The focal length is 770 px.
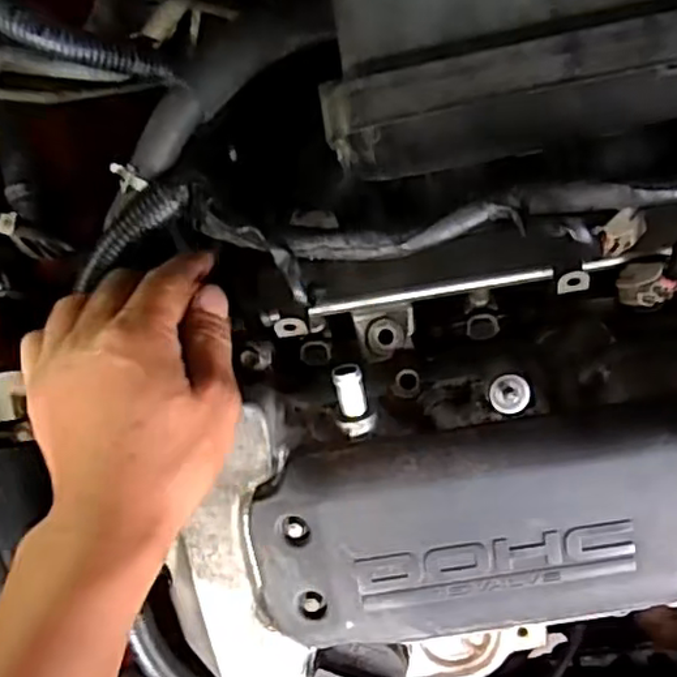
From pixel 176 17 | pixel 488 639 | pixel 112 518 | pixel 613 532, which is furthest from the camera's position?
pixel 176 17

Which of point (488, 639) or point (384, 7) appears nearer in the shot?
point (384, 7)

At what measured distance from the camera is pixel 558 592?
380 millimetres

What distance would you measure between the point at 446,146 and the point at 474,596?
0.787ft

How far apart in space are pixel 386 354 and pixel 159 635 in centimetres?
21.4

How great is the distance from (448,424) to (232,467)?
11.5 centimetres

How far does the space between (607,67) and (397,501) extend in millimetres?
217

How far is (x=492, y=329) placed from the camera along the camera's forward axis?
1.407 ft

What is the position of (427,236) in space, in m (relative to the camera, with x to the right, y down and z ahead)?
(0.045, -0.049, 0.388)

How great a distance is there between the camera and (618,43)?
0.291m

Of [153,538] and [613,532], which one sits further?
[613,532]

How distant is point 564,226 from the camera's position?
1.171 feet

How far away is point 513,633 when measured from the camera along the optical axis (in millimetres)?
497

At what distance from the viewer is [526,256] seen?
1.334ft

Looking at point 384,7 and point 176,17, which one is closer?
point 384,7

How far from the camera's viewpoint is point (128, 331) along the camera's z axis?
0.349 metres

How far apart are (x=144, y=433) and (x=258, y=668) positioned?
0.179m

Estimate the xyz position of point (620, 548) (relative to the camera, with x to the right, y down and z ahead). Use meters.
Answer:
(0.145, 0.108, 0.371)

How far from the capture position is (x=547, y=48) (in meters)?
0.297

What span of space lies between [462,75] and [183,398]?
0.177 metres

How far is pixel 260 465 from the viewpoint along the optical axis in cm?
40.4

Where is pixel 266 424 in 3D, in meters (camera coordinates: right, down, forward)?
(-0.036, 0.046, 0.402)

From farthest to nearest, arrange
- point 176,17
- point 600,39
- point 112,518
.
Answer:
point 176,17
point 112,518
point 600,39
